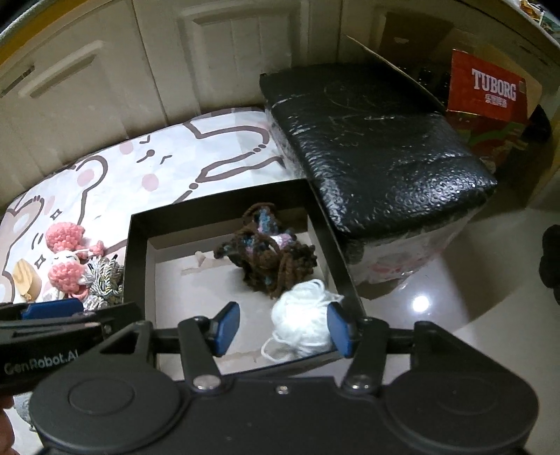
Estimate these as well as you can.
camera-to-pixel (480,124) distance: 33.5 centimeters
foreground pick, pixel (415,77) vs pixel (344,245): Pixel (344,245)
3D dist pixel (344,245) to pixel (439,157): 17.2 centimeters
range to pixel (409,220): 24.2 centimeters
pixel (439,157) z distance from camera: 27.0 centimeters
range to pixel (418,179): 25.6 centimeters
